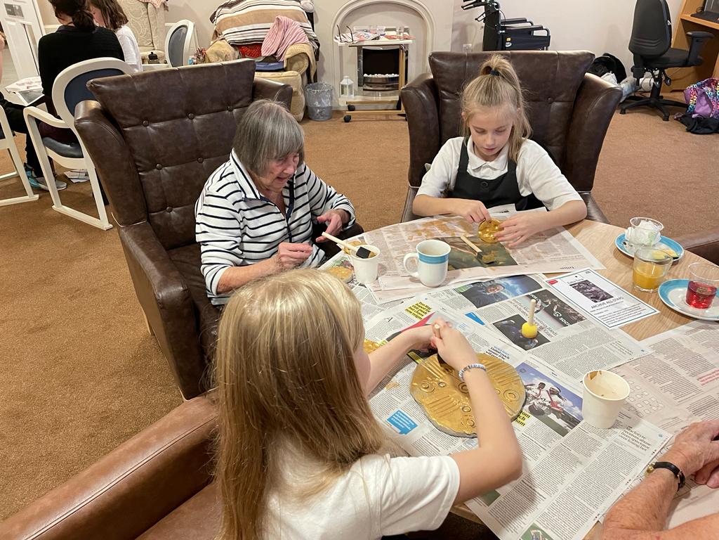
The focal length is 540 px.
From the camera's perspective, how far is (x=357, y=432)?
0.82 metres

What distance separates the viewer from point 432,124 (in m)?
2.19

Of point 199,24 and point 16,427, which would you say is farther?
point 199,24

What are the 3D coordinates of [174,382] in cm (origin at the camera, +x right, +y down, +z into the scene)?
(-74, 45, 214)

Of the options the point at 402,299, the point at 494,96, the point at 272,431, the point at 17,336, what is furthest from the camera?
the point at 17,336

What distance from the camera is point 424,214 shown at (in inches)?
71.9

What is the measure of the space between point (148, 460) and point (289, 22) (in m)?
4.39

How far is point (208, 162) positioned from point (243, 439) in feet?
4.73

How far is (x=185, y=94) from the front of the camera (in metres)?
1.91

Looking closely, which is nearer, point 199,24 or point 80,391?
point 80,391

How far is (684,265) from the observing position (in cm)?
146

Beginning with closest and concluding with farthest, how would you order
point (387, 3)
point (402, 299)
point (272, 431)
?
point (272, 431), point (402, 299), point (387, 3)

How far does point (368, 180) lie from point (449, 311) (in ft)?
8.70

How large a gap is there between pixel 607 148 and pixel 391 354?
3.82 meters

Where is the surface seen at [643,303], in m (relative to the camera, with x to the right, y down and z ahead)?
(0.70, 0.08, 1.32)

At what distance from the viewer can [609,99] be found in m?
2.09

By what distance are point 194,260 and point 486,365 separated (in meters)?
1.27

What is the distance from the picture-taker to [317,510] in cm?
78

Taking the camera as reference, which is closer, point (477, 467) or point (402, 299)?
point (477, 467)

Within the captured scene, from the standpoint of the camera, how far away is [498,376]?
1.08 m

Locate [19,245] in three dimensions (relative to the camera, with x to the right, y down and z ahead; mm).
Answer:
(-1978, -145, 3125)

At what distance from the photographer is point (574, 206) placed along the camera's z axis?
5.46 feet

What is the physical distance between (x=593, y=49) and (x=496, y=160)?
4554 mm
